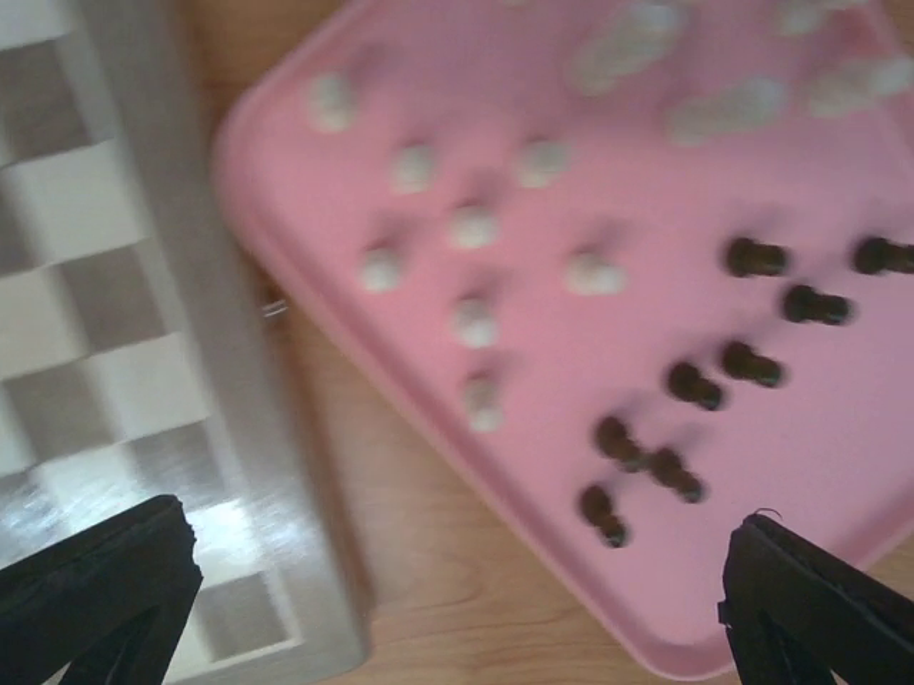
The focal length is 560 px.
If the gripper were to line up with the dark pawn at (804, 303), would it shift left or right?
right
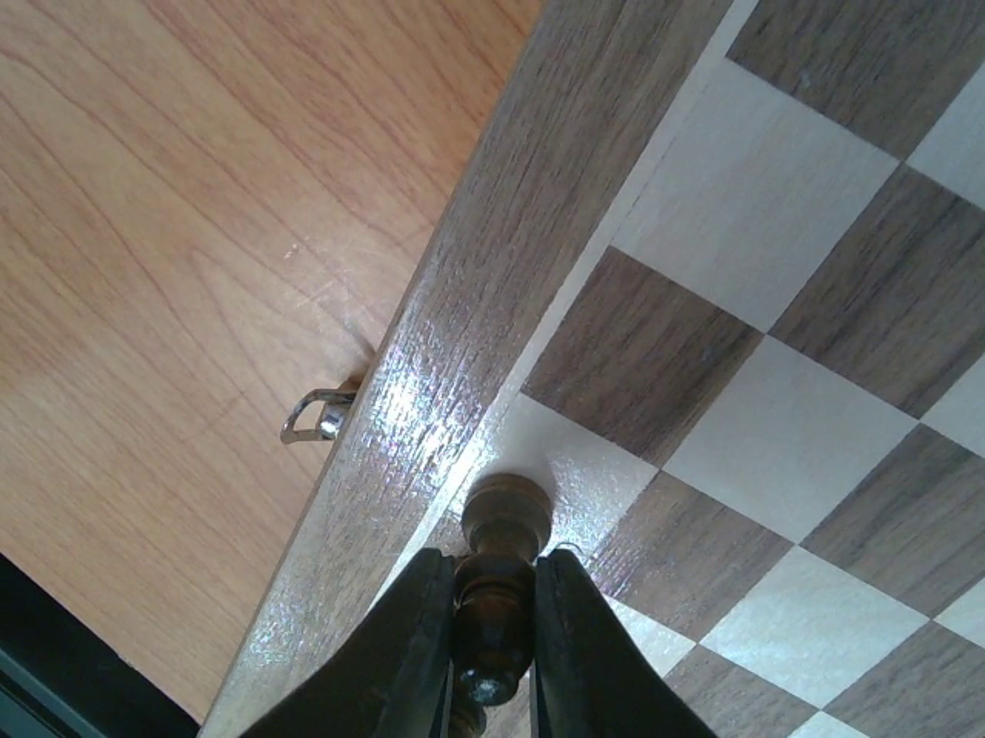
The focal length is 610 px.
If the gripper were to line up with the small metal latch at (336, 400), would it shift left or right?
left
